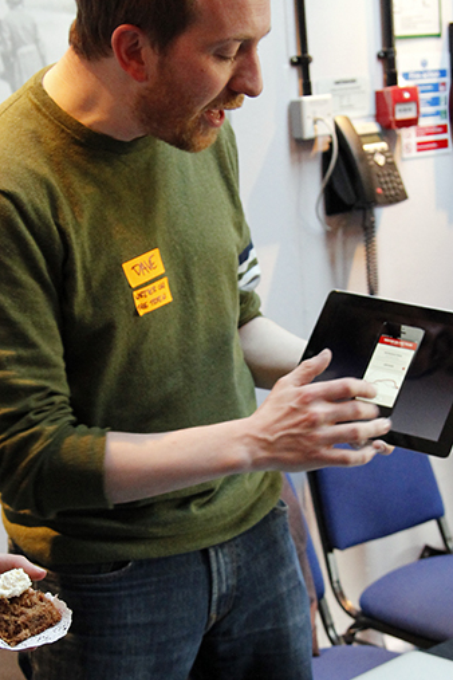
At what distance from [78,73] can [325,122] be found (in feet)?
4.96

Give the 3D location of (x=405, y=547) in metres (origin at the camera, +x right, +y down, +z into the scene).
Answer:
(0.63, 0.73, 3.70)

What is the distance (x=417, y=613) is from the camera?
9.11 feet

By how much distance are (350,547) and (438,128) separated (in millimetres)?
1438

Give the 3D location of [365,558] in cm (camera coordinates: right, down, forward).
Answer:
(47, 74, 357)

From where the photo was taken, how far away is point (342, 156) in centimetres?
328

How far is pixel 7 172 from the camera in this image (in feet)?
5.55

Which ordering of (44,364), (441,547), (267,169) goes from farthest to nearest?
(441,547)
(267,169)
(44,364)

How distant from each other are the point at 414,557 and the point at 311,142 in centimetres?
149

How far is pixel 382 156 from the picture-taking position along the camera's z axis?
338 cm

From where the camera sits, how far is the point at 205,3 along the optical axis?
1771 millimetres

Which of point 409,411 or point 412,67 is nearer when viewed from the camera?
point 409,411

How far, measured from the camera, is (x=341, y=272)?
3407mm

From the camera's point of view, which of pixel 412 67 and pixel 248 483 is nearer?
pixel 248 483

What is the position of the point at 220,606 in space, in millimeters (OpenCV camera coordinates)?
(-10, 469, 1847)

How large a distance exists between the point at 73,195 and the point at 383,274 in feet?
6.44

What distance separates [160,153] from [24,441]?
57cm

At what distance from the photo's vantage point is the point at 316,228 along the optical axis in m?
3.32

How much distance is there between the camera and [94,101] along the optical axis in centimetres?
182

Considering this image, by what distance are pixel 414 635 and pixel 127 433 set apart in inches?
52.9

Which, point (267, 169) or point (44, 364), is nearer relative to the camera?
point (44, 364)

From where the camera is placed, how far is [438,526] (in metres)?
3.28

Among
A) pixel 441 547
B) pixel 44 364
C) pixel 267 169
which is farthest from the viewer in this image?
pixel 441 547
